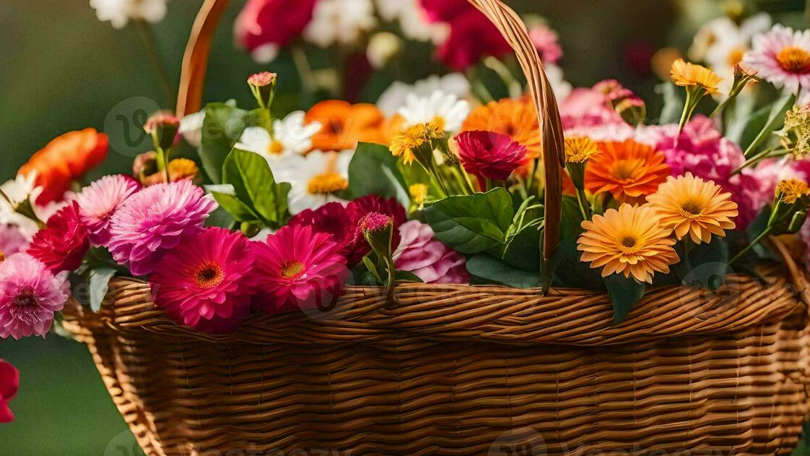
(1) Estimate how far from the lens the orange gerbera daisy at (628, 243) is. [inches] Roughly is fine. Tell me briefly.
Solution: Close to 26in.
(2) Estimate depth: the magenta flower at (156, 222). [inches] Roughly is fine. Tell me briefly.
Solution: Estimated at 27in.
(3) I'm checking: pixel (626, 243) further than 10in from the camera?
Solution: yes
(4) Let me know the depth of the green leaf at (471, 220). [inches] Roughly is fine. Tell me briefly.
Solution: Around 27in.
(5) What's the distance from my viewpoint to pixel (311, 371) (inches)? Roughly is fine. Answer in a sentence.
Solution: The depth is 27in.
